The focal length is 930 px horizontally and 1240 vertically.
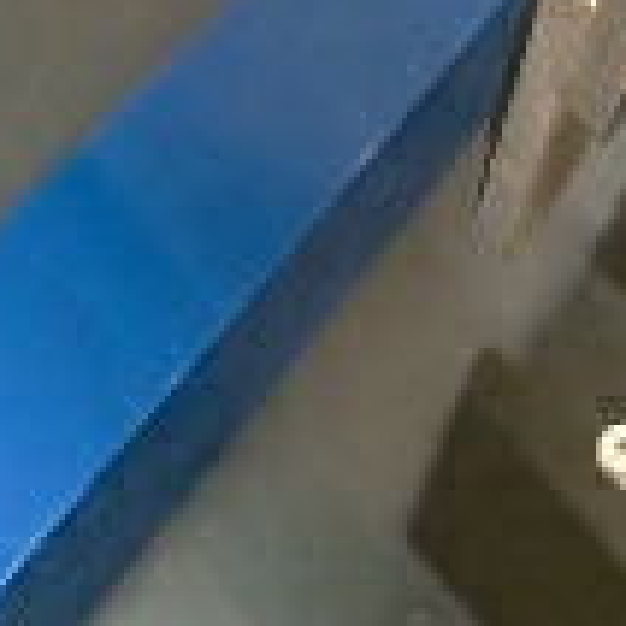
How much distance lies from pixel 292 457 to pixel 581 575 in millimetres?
60

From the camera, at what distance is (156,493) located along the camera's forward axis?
0.160 meters

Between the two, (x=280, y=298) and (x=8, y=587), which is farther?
(x=280, y=298)

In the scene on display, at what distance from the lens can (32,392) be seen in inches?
5.47

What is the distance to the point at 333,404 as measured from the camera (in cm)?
18.3

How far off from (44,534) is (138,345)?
2.5 cm

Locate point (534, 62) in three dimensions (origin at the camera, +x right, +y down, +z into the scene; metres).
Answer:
(0.029, -0.025, 0.121)

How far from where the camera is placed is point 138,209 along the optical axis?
0.501ft

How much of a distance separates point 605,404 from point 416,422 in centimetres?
3.5

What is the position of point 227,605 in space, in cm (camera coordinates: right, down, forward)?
(-1.5, 3.8, 16.8)

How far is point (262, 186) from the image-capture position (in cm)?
15.6

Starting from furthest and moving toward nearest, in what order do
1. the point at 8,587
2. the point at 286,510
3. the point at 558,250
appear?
1. the point at 558,250
2. the point at 286,510
3. the point at 8,587

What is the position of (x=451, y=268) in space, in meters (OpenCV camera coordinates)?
(0.029, -0.007, 0.197)

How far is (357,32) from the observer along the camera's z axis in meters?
0.171

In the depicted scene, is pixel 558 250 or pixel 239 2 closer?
pixel 239 2

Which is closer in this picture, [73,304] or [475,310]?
[73,304]

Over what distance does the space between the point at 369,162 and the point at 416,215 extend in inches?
1.61

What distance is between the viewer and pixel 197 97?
16.2 centimetres

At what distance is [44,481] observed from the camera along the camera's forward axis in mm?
134

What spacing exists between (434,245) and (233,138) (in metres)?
0.057

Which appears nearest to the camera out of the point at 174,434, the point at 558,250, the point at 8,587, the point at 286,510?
the point at 8,587

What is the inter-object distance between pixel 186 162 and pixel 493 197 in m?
0.052

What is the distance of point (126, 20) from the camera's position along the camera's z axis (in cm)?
21.5
